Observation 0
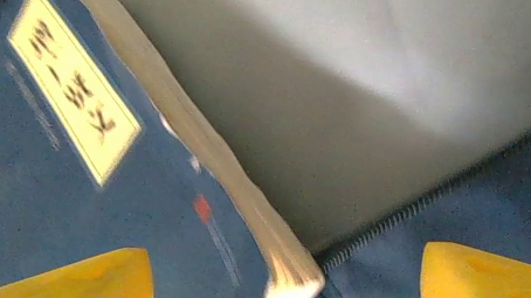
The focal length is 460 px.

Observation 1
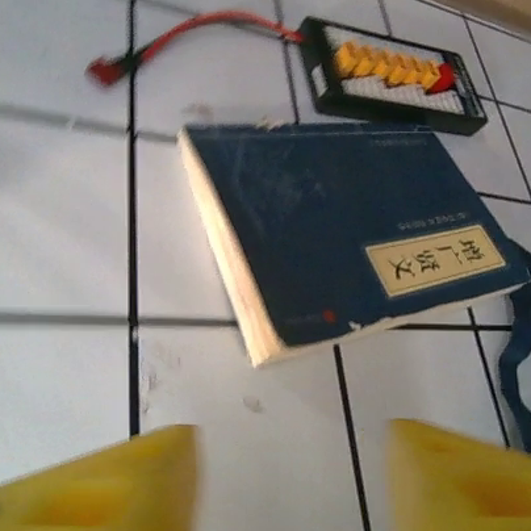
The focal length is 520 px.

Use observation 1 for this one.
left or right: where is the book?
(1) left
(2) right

2

